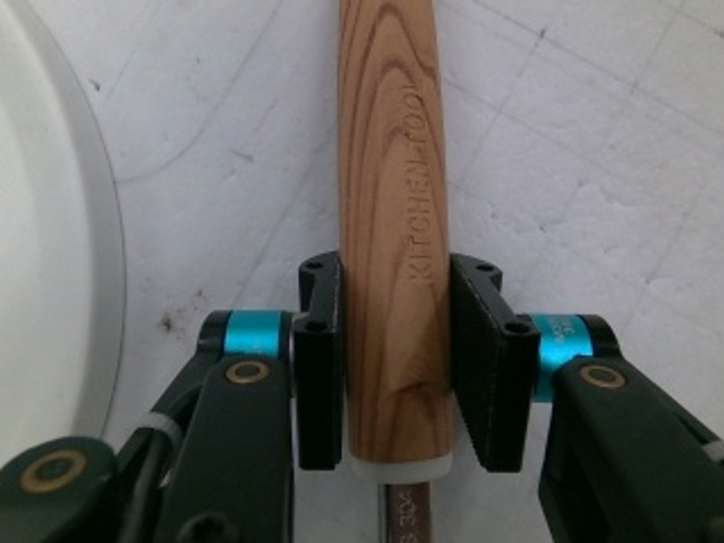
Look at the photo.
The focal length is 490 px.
depth of point [73, 272]
Give it in inches.
4.0 inches.
From where this photo was taken, how far away is the handle at [390, 170] (inches)?
3.2 inches.
Can you estimate how far the handle at [390, 170] is from point [93, 295] (inches)?
2.7 inches.
What is the Euclidean distance between point [505, 69] and point [295, 227] (inches)?
2.4 inches.
what depth is point [505, 69] at
Give it in inches.
4.4 inches.
Quick sanity check: point [295, 227] more than 2.6 inches out from the camera? Write 1 for yes and 0 for no.
1
Depth-wise, which is further back, point [245, 256] or point [557, 471]?
Point [245, 256].
